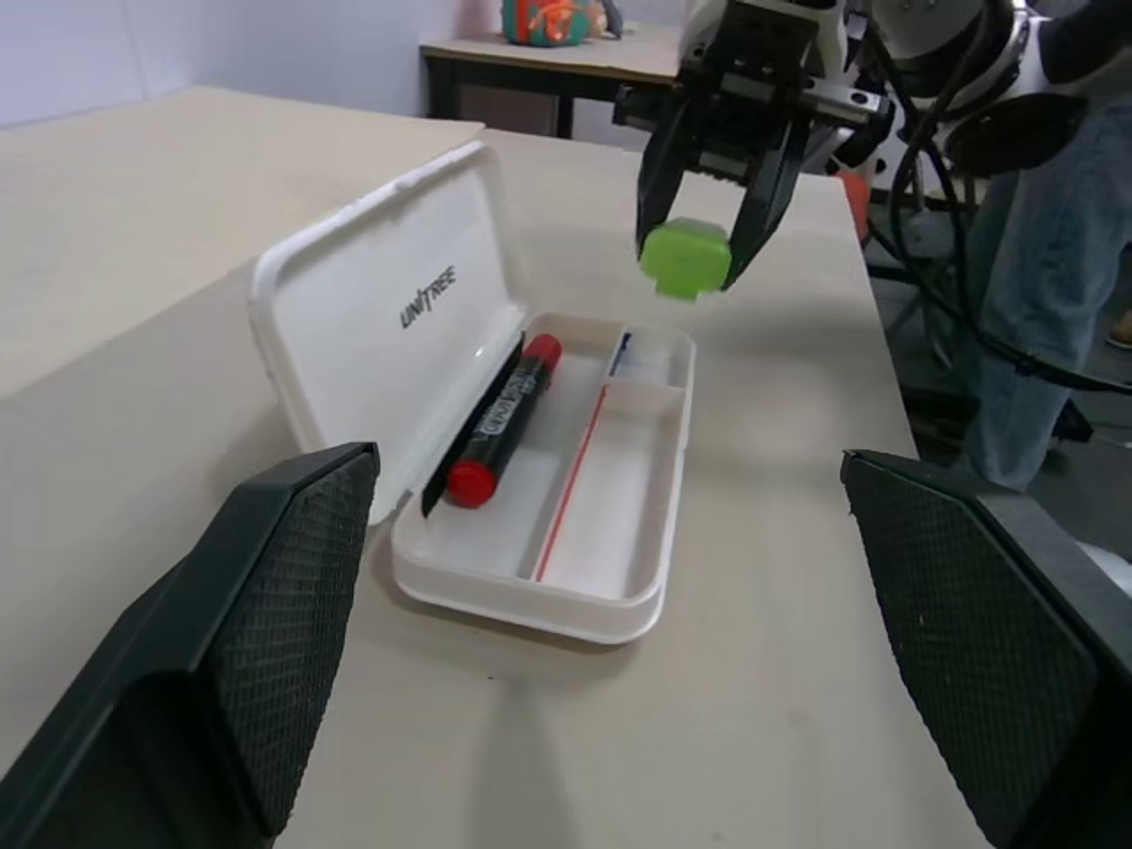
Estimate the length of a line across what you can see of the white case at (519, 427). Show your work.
Actual size ≈ 15.7 cm
Endpoints: (359, 199), (656, 620)
Size in the image = sqrt((656 - 359)^2 + (620 - 199)^2) = 515 px
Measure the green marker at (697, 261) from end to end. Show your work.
Actual size ≈ 3.0 cm
Endpoints: (645, 249), (727, 269)
Size in the image = sqrt((727 - 645)^2 + (269 - 249)^2) = 84 px
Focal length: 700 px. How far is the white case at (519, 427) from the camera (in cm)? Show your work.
Depth = focal length * actual size / size in the image = 700 * 15.7 / 515 = 21.3 cm
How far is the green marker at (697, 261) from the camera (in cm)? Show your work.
Depth = focal length * actual size / size in the image = 700 * 3.0 / 84 = 25.0 cm
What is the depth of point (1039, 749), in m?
0.063
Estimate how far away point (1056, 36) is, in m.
0.334
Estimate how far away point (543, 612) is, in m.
0.207
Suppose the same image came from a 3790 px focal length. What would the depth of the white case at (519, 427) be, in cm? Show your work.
Depth = focal length * actual size / size in the image = 3790 * 15.7 / 515 = 115.5 cm
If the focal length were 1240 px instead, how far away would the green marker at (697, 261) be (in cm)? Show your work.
Depth = focal length * actual size / size in the image = 1240 * 3.0 / 84 = 44.3 cm
